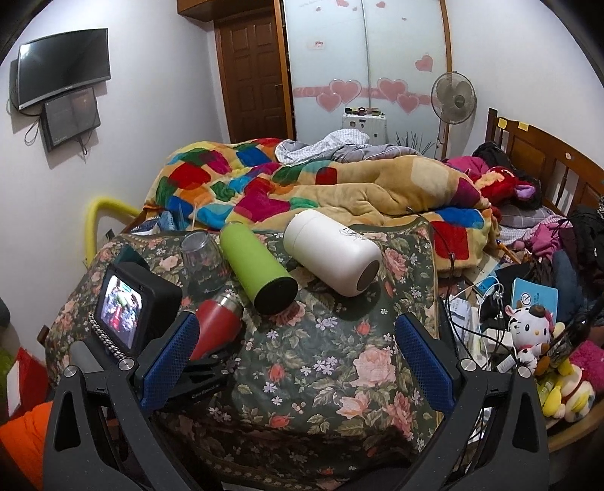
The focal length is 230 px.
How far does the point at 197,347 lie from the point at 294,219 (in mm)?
227

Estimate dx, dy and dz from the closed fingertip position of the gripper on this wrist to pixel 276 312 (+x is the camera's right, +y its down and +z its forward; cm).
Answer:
(-2.6, 5.2, 19.3)

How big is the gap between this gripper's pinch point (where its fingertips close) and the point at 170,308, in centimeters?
9.0

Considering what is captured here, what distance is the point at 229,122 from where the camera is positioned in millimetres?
2652

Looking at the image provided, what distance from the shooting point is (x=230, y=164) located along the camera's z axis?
100.7 centimetres

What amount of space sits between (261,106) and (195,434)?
9.944 ft

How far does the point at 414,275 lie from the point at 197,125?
2631 millimetres

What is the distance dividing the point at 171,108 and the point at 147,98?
356mm

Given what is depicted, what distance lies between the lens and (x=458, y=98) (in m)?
1.110

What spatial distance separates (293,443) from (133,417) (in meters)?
0.307

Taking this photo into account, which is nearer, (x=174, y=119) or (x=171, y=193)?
(x=171, y=193)

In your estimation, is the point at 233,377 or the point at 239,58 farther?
the point at 239,58

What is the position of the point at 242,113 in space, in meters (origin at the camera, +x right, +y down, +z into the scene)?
(-0.659, -1.736, 2.556)

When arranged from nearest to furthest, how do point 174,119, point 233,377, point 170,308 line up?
point 170,308 → point 233,377 → point 174,119

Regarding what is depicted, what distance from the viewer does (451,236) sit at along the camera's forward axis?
52.3 cm

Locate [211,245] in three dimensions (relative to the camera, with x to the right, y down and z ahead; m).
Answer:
(-0.128, -0.007, 0.348)

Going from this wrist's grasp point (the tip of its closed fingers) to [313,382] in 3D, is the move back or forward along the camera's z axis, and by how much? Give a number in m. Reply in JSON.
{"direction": "forward", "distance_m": 0.116}

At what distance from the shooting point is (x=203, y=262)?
1.115ft

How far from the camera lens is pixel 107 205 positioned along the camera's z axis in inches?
45.00

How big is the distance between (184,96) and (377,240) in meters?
2.459

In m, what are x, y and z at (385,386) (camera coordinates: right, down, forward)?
(0.107, 0.161, 0.224)

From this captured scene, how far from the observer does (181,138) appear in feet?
6.393

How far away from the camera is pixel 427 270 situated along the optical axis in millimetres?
414

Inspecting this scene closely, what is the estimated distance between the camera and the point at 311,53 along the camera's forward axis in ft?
5.076

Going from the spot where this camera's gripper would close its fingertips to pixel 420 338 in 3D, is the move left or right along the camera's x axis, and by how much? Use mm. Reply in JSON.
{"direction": "right", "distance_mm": 57}

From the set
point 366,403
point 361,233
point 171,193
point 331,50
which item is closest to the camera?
point 366,403
